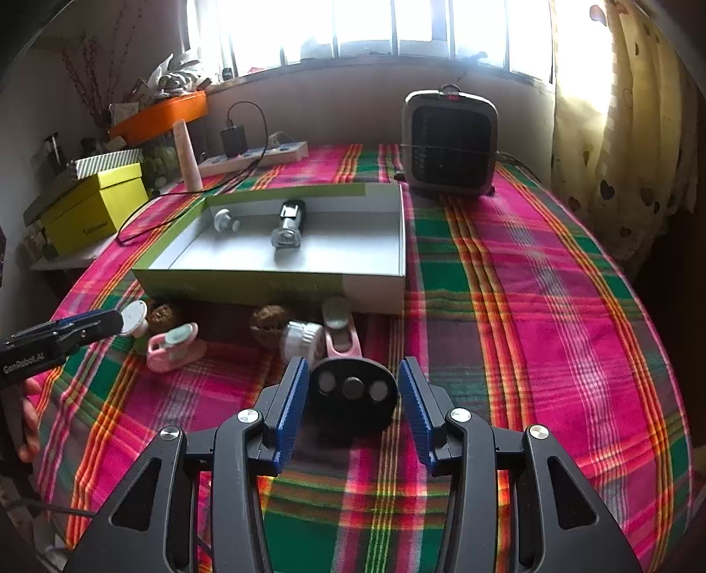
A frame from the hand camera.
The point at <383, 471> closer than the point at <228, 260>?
yes

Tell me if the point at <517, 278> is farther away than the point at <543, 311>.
yes

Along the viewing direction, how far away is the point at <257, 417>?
3.0 inches

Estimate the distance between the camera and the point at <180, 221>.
10.0 inches

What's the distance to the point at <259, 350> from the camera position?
6.7 inches

